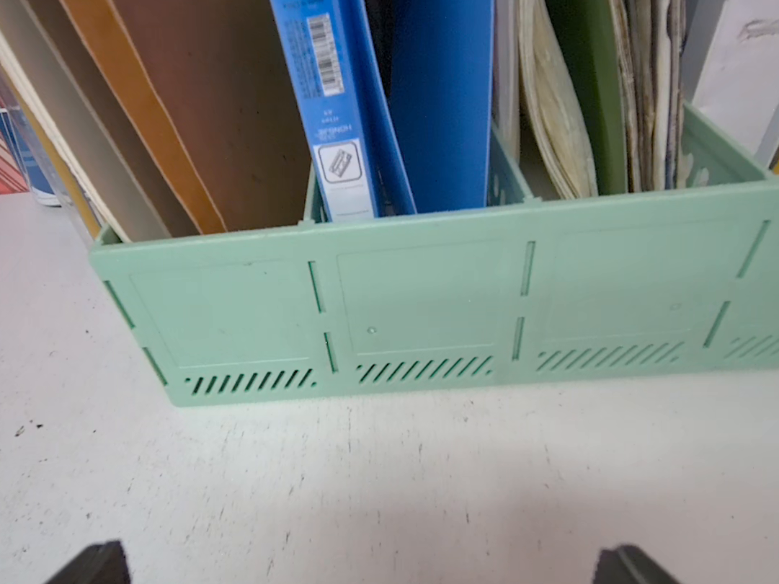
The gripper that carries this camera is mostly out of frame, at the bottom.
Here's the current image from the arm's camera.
[request] Looking at the image, how far left or right of the fingertips is the green file organizer near (741, 270)? (Unit: cm)
[reply] Estimate: 13.7 cm to the right.
[request] Along the gripper's forward direction, how far do the fingertips have left to the green file organizer near (741, 270)? (Unit: cm)
[reply] About 10.6 cm.
[request] Up-down offset from the TCP line to the green file organizer near (741, 270), per the wrist camera? (Unit: cm)
[reply] Looks like 1.5 cm up.
